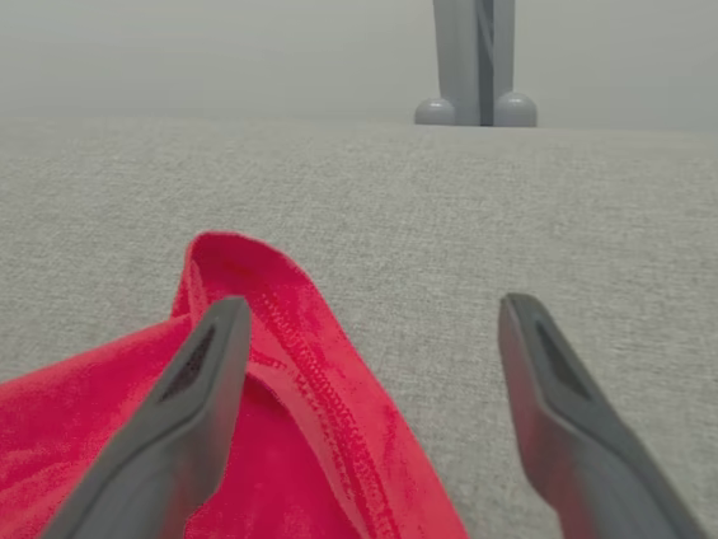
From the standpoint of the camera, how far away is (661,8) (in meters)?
0.49

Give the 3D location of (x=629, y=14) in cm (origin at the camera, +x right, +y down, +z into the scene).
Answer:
(21.7, -20.5, 49.5)

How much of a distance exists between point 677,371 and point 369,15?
472 millimetres

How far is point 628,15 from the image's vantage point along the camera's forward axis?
1.630 ft

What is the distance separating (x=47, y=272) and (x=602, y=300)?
0.19 meters

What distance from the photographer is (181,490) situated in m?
0.08

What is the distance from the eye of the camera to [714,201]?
220mm

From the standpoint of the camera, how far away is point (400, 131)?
295mm

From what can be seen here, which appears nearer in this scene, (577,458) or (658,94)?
(577,458)

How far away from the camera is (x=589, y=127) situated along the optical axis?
0.57m

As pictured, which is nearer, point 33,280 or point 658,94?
point 33,280

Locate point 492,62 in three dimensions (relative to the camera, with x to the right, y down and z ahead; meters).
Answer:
(0.119, -0.186, 0.561)

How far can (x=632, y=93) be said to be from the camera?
0.54m

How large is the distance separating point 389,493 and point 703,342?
99mm

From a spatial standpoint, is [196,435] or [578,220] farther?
[578,220]

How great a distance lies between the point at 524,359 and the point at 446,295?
101 millimetres

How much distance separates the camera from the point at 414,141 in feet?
0.92
